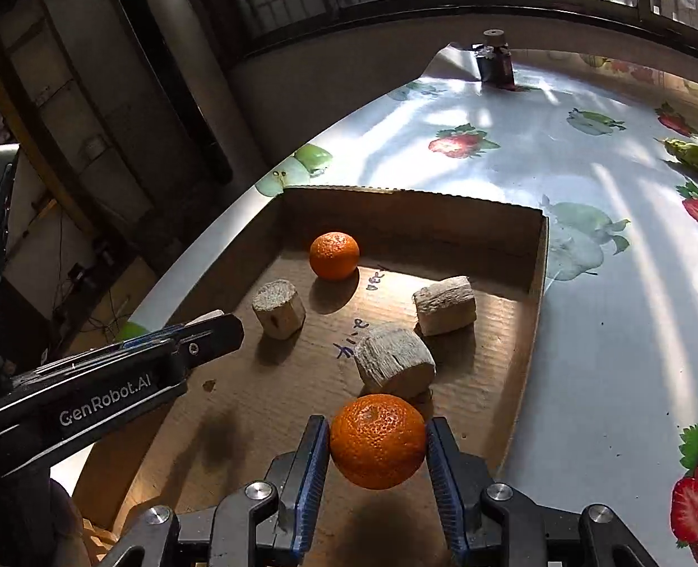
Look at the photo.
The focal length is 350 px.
> Is the surface at (x=332, y=474) more remote from the camera than the surface at (x=367, y=270)? Answer yes or no.
no
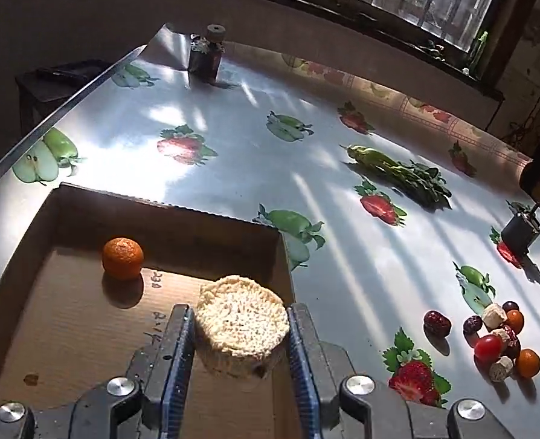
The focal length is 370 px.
> Is the surface at (x=423, y=213) more remote from the camera than the surface at (x=527, y=99)? Answer yes or no.
no
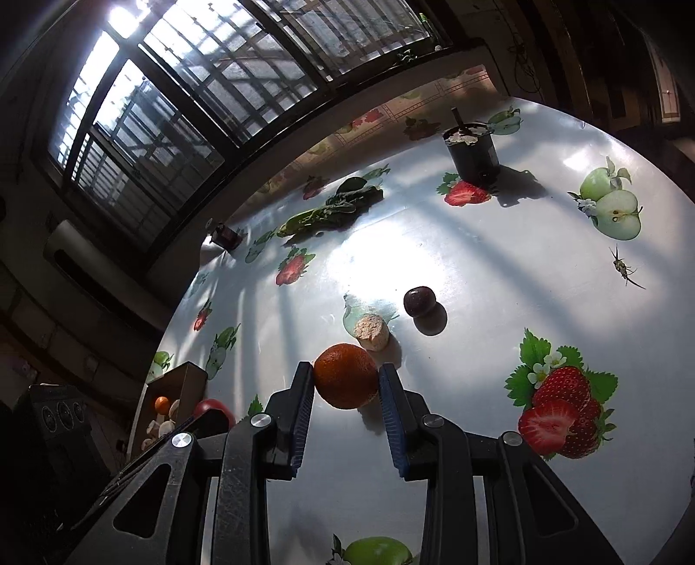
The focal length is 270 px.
> Is the surface at (x=442, y=215) more remote from the camera than the surface at (x=241, y=121)? Answer yes or no.
no
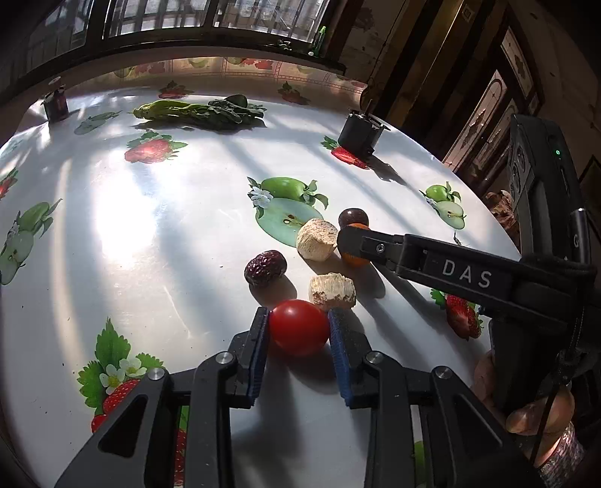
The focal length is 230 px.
> Is the surface at (x=495, y=235) more remote from the camera than the surface at (x=168, y=208)? Answer yes or no.
yes
